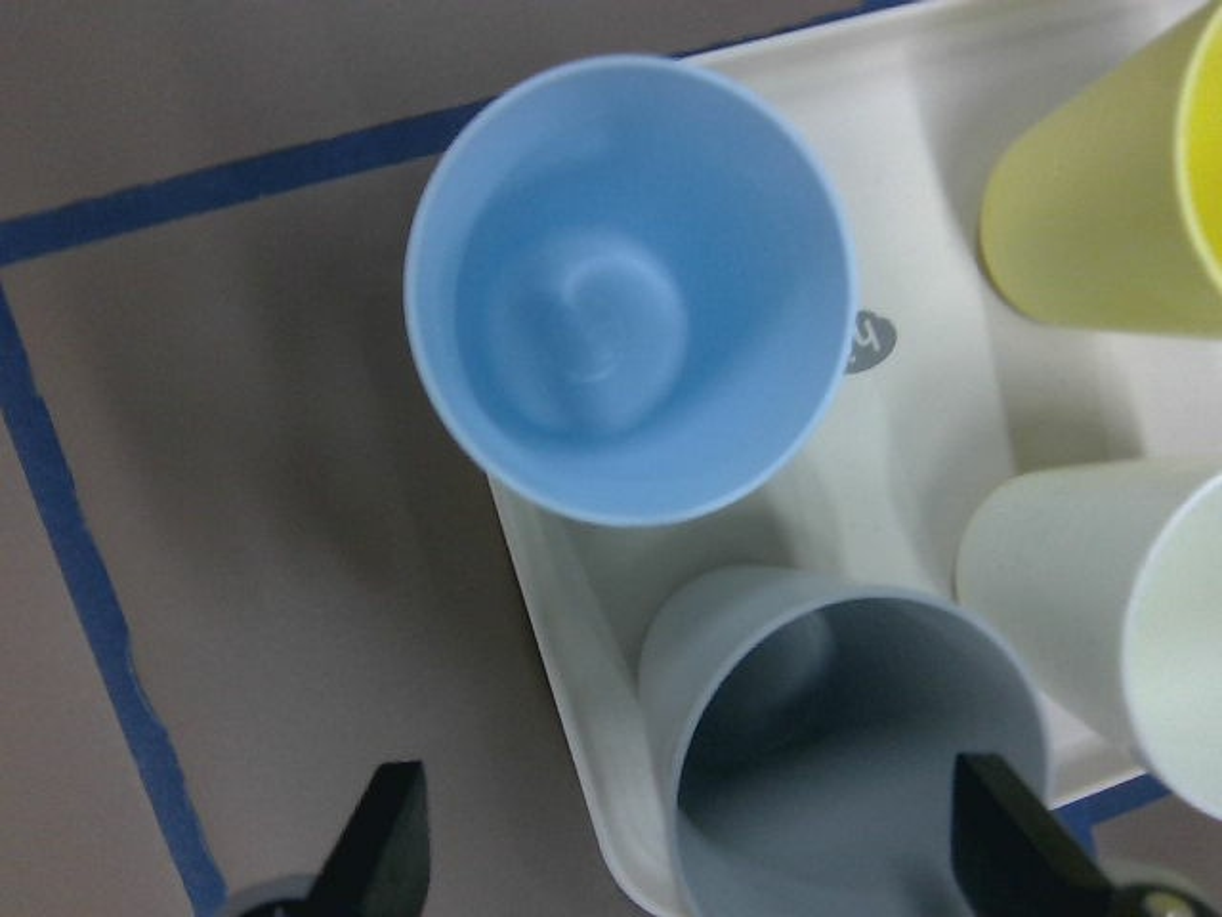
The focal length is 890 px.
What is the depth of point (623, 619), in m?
0.241
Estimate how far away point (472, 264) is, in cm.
20.0
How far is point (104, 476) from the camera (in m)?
0.219
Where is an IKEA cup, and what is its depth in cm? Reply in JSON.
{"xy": [631, 291], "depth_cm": 22.7}
